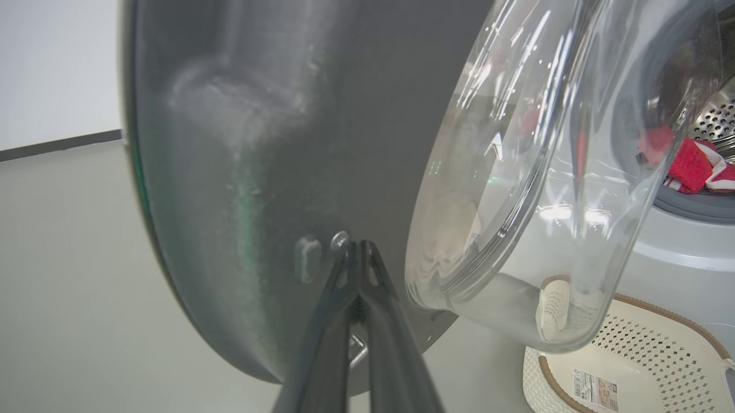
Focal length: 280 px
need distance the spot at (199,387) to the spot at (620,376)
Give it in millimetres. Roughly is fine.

Just about 731 mm.

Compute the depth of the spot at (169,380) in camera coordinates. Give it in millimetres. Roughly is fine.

It's about 475 mm away.

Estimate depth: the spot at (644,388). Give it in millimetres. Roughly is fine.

444 mm from the camera.

